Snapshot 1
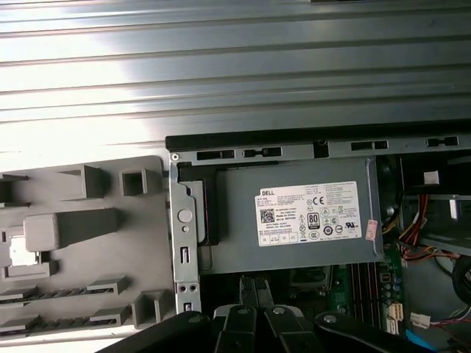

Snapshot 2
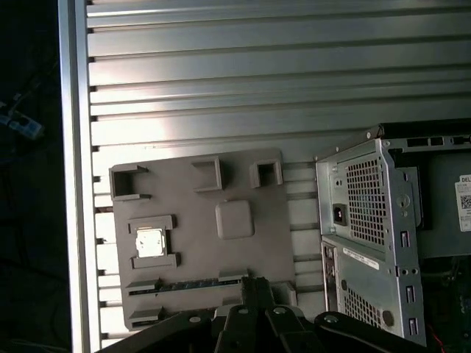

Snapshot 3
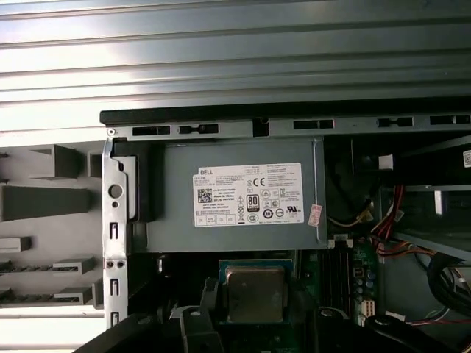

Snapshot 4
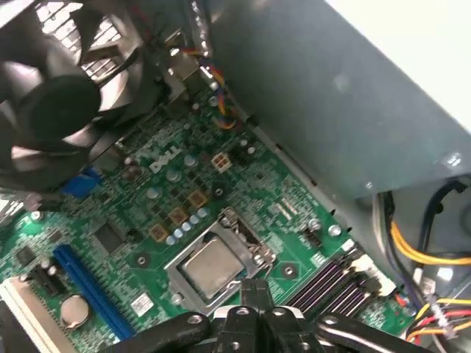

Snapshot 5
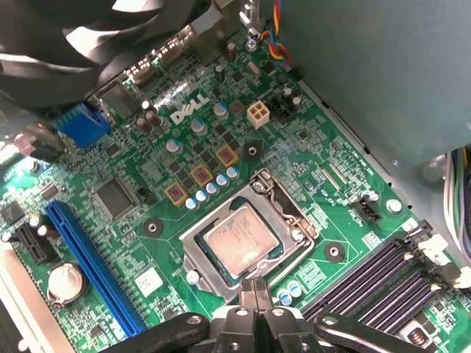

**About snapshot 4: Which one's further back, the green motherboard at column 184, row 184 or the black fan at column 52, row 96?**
the green motherboard

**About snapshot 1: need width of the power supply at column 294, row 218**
approx. 3.2 inches

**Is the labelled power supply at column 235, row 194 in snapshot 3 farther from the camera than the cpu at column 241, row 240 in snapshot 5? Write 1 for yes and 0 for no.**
1

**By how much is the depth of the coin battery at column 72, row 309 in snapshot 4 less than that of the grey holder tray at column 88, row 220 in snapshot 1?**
3.5 inches

